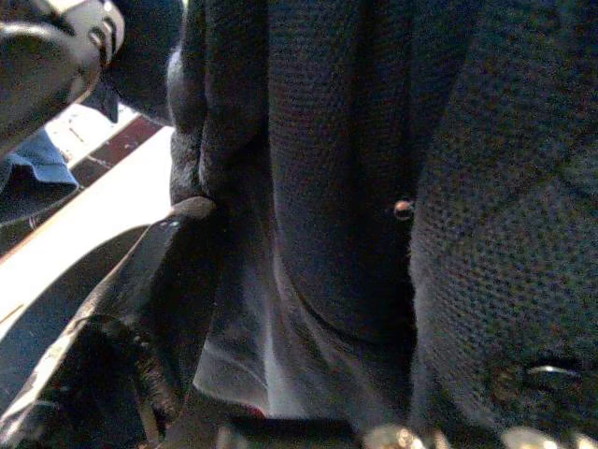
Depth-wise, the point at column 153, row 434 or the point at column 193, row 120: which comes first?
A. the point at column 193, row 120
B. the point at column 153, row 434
B
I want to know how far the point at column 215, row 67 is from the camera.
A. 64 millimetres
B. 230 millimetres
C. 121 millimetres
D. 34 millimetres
A
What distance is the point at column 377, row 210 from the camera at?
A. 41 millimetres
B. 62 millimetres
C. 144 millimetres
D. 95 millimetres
B
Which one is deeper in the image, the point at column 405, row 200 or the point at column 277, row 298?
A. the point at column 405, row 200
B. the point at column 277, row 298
B
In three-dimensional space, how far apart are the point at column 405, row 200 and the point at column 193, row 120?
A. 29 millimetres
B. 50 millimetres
B
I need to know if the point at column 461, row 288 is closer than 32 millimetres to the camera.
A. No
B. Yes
A
